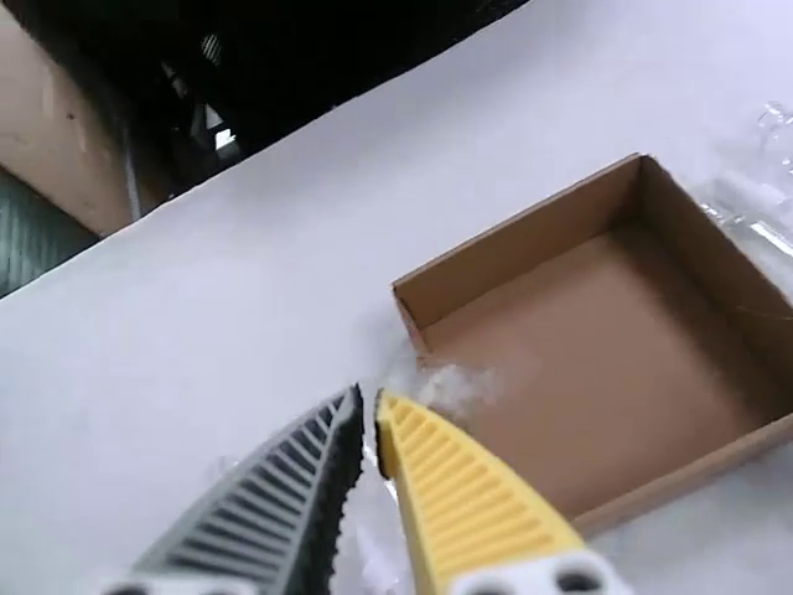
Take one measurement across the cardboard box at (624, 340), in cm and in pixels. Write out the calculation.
Actual size: about 15.8 cm
Edges: (468, 423), (759, 270)
Apparent size = sqrt((759 - 468)^2 + (423 - 270)^2) = 329 px
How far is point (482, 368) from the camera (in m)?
0.325
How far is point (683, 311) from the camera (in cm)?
30.5
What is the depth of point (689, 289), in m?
0.308
